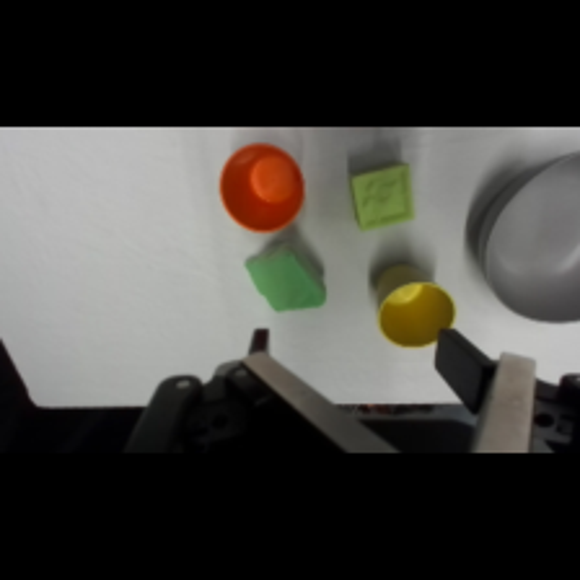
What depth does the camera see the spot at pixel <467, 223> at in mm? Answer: around 369 mm
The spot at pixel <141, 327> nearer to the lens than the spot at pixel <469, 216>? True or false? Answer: false
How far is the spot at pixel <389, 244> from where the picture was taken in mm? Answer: around 386 mm
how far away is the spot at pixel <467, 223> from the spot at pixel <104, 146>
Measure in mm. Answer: around 432 mm
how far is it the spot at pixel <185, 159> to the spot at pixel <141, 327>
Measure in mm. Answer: around 251 mm
